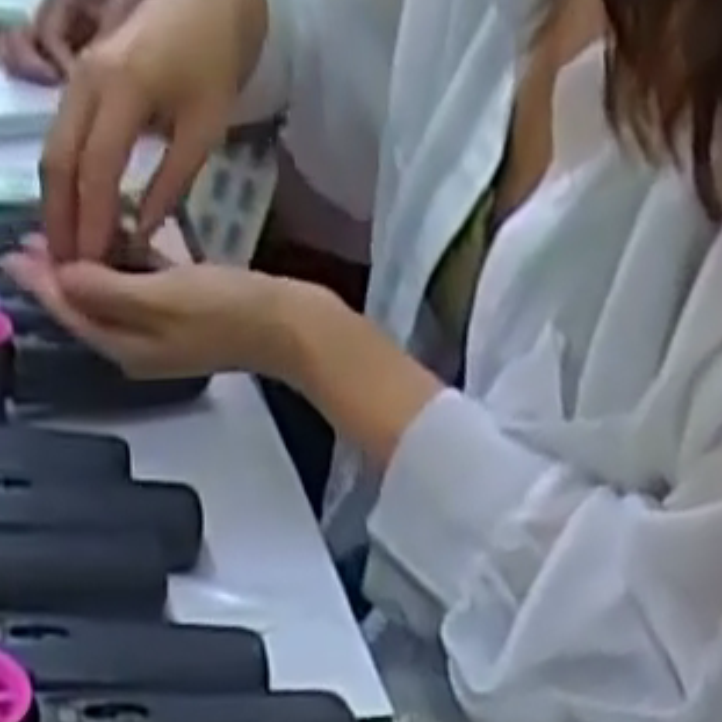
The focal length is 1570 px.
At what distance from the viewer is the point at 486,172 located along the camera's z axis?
711 millimetres

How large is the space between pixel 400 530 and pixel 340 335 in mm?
83

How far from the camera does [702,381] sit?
0.563 m

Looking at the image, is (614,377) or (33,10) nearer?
(614,377)

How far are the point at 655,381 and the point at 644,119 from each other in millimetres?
105

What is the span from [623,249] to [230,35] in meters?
0.278

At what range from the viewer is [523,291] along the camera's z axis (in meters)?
0.622

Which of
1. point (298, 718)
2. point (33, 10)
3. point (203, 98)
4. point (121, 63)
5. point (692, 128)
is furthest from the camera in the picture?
point (33, 10)

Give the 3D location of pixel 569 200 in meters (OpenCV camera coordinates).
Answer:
(0.079, -0.061, 0.617)

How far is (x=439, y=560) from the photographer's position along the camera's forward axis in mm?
595

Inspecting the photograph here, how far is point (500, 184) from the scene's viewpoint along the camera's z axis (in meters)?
0.689

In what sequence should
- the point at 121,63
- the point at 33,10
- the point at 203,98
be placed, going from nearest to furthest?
the point at 121,63
the point at 203,98
the point at 33,10

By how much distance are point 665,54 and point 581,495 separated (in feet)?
0.549

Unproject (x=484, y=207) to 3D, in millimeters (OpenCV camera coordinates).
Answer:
(53, -66, 698)

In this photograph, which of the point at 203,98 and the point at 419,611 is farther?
the point at 203,98

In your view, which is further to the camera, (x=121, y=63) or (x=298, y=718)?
(x=121, y=63)

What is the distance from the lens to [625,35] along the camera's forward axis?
0.506 m

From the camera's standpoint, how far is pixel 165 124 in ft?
2.522

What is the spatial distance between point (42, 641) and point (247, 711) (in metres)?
0.071

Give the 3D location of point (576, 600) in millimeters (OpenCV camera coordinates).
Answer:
(78, 86, 569)

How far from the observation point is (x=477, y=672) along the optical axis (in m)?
0.575

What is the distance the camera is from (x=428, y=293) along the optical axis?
27.84 inches
